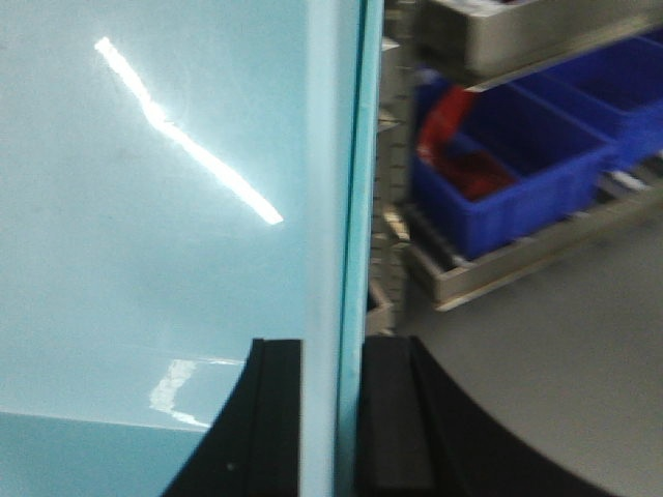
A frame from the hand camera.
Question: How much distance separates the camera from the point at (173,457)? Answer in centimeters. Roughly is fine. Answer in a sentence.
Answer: The camera is 23 centimetres from the point at (173,457).

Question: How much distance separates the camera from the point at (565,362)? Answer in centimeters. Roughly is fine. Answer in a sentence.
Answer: The camera is 124 centimetres from the point at (565,362).

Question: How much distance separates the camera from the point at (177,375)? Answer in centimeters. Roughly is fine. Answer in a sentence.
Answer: The camera is 23 centimetres from the point at (177,375).

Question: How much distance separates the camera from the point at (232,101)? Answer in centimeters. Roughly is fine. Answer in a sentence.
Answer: The camera is 20 centimetres from the point at (232,101).

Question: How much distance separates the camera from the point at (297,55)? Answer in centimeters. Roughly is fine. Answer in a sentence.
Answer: The camera is 20 centimetres from the point at (297,55).

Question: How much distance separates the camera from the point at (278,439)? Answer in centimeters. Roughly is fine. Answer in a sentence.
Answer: The camera is 8 centimetres from the point at (278,439).

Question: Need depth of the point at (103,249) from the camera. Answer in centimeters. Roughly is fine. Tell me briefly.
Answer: 22 centimetres or so.

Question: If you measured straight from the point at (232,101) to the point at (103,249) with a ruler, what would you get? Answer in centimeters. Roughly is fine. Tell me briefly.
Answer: roughly 8 centimetres

